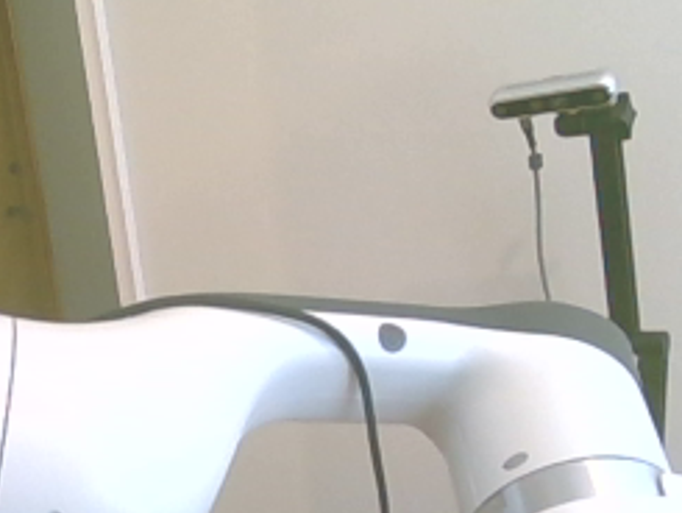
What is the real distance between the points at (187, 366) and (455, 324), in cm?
15.8
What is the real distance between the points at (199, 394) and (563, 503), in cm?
16.1
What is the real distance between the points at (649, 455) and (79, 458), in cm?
25.2
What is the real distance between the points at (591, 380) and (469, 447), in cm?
6.0
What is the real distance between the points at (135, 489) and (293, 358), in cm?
12.1
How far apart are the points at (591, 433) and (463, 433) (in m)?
0.058
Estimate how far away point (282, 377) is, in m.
0.462
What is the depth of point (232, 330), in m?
0.436
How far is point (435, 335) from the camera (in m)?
0.493
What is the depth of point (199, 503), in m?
0.388
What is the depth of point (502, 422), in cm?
48.3
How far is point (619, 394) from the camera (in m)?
0.483
